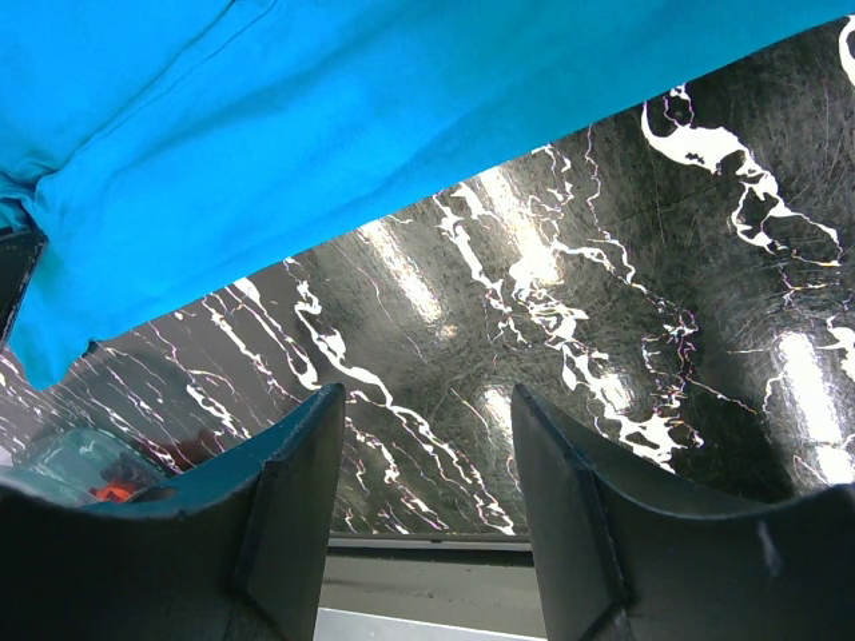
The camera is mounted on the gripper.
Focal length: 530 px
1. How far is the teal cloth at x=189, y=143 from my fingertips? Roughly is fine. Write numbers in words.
eighteen centimetres
